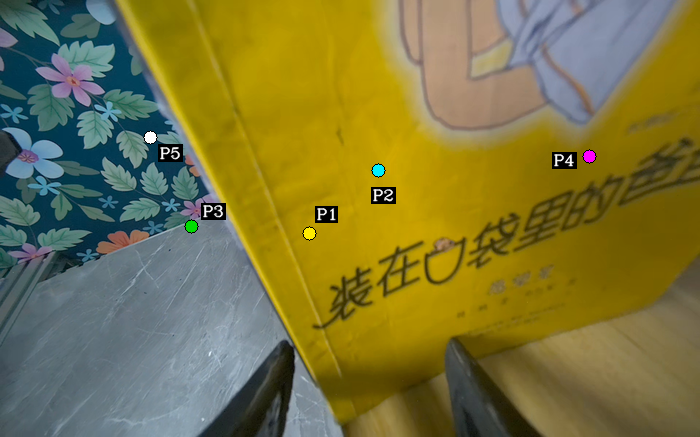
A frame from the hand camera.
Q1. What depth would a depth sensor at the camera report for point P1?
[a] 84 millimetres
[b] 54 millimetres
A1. [b] 54 millimetres

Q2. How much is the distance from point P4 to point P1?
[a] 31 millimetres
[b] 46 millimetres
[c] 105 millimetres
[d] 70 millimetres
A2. [d] 70 millimetres

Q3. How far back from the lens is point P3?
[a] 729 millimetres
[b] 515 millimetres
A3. [b] 515 millimetres

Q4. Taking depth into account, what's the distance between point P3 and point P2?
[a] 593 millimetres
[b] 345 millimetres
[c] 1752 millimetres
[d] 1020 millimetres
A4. [a] 593 millimetres

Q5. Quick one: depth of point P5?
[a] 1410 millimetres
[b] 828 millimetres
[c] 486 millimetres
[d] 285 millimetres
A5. [c] 486 millimetres

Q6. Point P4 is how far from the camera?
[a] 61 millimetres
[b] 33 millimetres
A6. [a] 61 millimetres

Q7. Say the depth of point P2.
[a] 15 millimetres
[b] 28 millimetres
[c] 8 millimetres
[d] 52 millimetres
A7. [d] 52 millimetres

